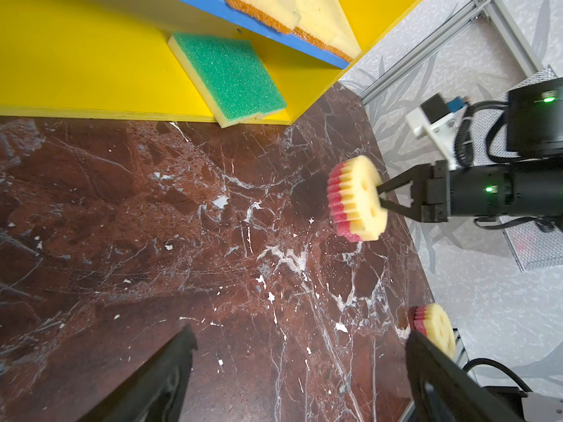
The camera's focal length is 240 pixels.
**Splitting the image with a vertical line between the round jagged sponge at pixel (357,213) and the green sponge at pixel (223,66), is the green sponge at pixel (223,66) in the right or left part?**
Left.

**Listing the green sponge at pixel (223,66) and the round jagged sponge at pixel (357,213) by position from left to right, someone accidentally reversed the order. Which ended up last, the round jagged sponge at pixel (357,213) or the green sponge at pixel (223,66)?**
The green sponge.

